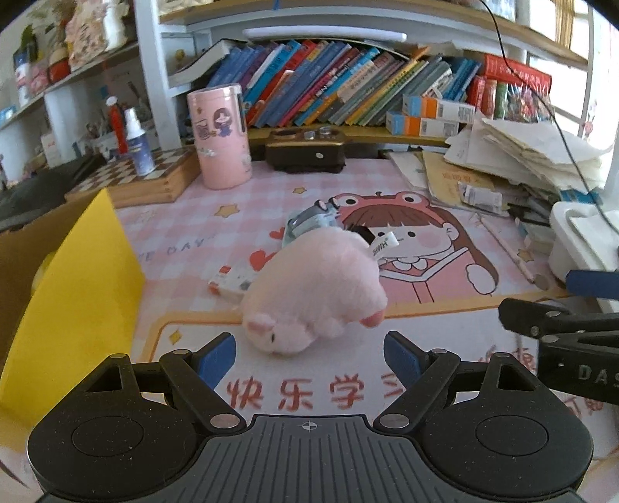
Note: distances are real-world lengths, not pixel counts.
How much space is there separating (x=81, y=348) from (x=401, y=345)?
20.4 centimetres

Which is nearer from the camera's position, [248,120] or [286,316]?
[286,316]

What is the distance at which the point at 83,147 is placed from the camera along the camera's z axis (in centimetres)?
61.4

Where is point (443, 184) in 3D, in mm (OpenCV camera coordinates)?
(211, -132, 416)

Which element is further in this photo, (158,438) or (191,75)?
(191,75)

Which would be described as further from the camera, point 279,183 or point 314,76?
point 314,76

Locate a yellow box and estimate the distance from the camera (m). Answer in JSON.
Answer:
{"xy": [74, 294], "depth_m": 0.154}

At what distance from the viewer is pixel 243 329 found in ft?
0.798

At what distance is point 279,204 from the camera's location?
0.398 m

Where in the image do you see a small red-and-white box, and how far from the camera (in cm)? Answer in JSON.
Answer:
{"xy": [230, 284], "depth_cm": 26.4}

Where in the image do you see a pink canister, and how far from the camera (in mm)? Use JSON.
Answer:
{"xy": [221, 137], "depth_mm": 388}

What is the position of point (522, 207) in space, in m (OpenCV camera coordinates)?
(0.341, -0.095, 0.370)

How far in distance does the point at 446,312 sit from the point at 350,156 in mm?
391

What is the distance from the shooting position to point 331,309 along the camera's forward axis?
0.624ft

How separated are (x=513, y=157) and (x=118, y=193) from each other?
691mm

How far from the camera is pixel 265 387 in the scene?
0.665ft

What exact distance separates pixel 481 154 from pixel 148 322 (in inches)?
22.37

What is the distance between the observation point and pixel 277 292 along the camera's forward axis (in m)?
0.193

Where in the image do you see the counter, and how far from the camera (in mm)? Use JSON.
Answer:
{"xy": [201, 217], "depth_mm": 385}

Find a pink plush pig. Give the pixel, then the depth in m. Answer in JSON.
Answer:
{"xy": [313, 290], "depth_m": 0.187}

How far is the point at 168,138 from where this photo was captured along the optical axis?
1.642ft

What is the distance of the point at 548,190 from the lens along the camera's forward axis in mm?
339
